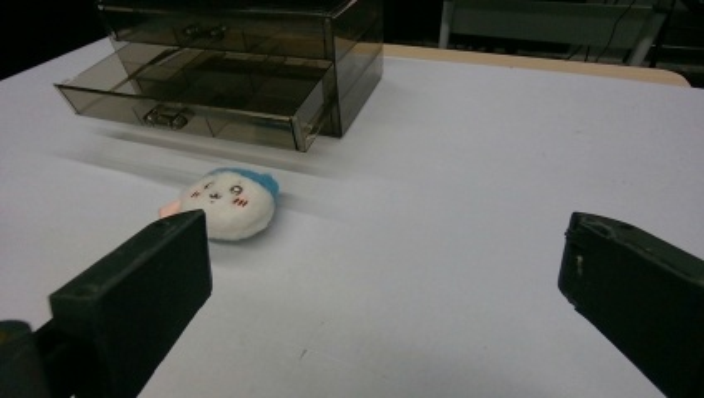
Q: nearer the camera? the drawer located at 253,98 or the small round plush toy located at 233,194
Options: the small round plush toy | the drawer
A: the small round plush toy
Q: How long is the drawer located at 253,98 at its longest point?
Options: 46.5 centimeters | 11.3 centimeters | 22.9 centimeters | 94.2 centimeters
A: 22.9 centimeters
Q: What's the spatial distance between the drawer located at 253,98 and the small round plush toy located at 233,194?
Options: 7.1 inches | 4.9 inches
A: 4.9 inches
